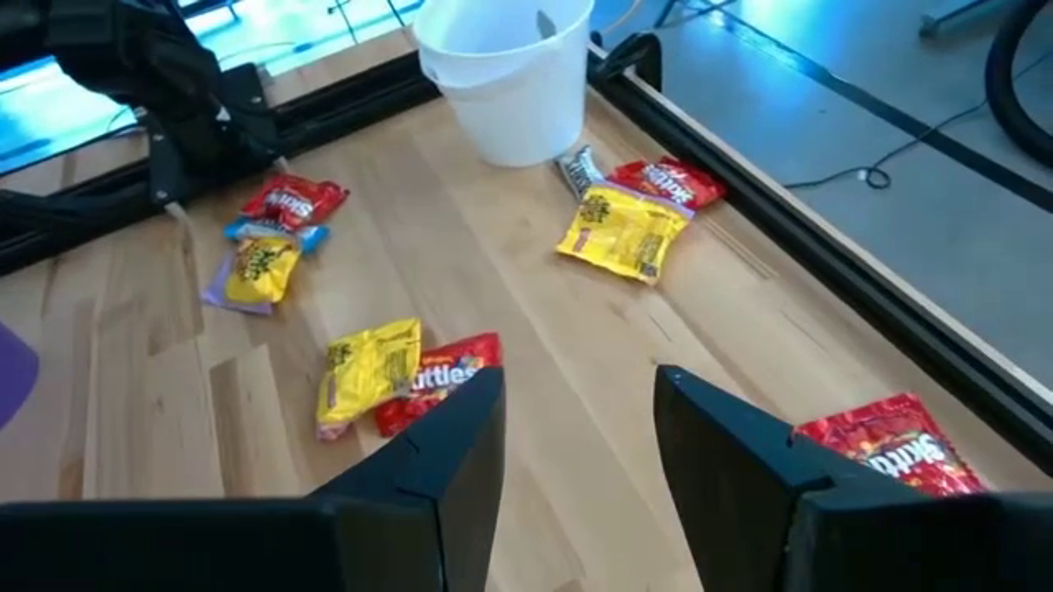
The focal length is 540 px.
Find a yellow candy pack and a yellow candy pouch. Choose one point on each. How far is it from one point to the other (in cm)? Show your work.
Yellow candy pack: at (374, 359), depth ~ 35.7 cm
Yellow candy pouch: at (269, 255), depth ~ 42.3 cm
Difference in the image plane ~ 12.8 cm
Depth difference = 42.3 - 35.7 = 6.6 cm
Total distance = sqrt(difference in the image plane**2 + depth difference**2) = sqrt(12.8**2 + 6.6**2) = 14.4 cm
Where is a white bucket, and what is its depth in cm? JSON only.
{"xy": [484, 63], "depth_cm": 38.8}
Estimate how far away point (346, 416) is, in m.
0.338
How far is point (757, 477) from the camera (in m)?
0.067
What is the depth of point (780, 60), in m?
1.995
